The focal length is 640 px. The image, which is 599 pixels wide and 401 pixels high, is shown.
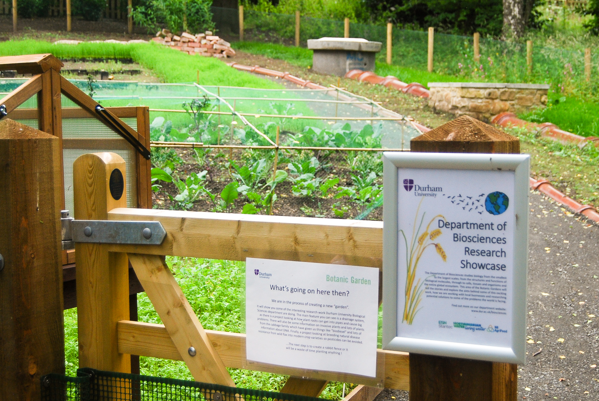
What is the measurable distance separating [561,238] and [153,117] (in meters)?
5.36

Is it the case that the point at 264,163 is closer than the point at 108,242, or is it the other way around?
the point at 108,242

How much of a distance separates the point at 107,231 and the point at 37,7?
21.9 m

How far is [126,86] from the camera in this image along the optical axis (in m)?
9.71

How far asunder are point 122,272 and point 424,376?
1.07m

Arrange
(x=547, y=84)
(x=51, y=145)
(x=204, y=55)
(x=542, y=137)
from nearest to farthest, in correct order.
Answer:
(x=51, y=145) → (x=542, y=137) → (x=547, y=84) → (x=204, y=55)

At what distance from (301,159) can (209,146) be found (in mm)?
1649

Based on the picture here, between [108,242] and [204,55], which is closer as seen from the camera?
[108,242]

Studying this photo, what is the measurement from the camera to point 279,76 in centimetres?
1540

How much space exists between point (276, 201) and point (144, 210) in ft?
16.8

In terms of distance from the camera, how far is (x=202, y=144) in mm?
7007

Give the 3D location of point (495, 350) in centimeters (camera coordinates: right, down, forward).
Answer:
(46, 35, 148)

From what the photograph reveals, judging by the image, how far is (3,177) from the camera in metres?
1.94

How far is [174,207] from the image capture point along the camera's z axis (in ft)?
22.8

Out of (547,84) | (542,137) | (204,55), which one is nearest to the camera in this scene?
(542,137)

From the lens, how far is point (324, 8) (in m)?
25.4

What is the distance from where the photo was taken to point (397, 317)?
5.17 ft

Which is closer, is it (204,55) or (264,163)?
(264,163)

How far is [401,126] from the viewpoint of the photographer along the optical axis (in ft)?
27.6

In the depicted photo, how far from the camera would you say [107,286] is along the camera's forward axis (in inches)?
82.4

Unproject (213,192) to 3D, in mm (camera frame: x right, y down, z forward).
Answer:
(-994, -96, 7400)

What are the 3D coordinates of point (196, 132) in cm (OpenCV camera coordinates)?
(-137, -90, 855)

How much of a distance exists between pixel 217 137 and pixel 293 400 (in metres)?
6.97
